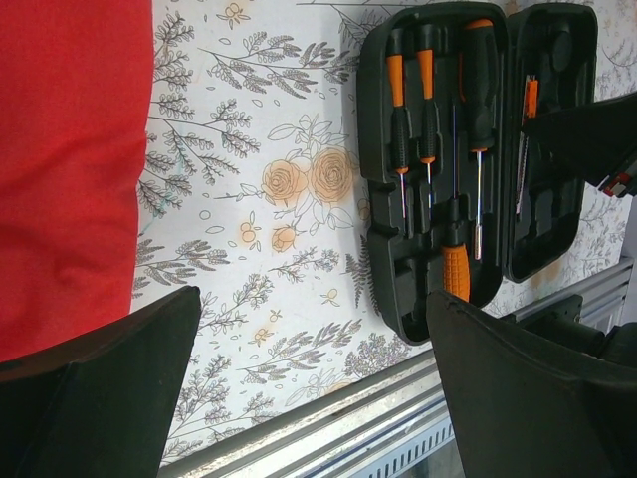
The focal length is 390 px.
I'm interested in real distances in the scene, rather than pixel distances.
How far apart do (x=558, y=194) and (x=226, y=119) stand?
1.227ft

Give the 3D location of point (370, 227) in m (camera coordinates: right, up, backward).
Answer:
(0.038, 0.013, -0.299)

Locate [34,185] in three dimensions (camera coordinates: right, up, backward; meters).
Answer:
(-0.122, 0.025, -0.162)

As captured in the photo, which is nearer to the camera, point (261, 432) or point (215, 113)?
point (215, 113)

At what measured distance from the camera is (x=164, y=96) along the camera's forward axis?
0.666 feet

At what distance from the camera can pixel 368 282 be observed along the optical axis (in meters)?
0.320

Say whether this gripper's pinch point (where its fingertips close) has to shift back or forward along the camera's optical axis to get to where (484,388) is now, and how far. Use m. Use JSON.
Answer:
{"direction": "back", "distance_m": 0.052}

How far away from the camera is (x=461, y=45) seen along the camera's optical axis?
293mm

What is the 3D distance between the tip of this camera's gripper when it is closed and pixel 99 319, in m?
0.116

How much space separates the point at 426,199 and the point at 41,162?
0.797ft

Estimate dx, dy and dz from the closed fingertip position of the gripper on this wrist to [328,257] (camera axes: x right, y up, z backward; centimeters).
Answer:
(1.0, 0.9, -14.1)

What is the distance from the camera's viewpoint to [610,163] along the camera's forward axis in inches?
11.74

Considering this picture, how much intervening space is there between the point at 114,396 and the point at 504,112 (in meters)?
0.342

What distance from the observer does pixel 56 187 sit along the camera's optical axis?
168 millimetres

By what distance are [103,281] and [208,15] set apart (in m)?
0.150

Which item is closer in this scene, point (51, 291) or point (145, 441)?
point (145, 441)

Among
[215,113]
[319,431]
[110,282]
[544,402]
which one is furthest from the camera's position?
[319,431]

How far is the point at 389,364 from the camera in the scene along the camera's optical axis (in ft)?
1.183

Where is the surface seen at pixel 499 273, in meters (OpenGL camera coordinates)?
(0.173, -0.028, -0.373)

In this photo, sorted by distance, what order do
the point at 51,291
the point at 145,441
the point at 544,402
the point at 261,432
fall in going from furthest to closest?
the point at 261,432 > the point at 51,291 > the point at 145,441 > the point at 544,402

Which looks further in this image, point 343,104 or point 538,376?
point 343,104

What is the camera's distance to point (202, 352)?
0.819 ft

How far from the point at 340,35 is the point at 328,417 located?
0.973 ft

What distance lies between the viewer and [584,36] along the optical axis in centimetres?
37.8

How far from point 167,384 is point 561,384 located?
0.342 feet

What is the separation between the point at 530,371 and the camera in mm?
76

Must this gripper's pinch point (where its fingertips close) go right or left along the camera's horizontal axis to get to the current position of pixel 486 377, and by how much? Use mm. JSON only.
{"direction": "right", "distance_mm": 45}
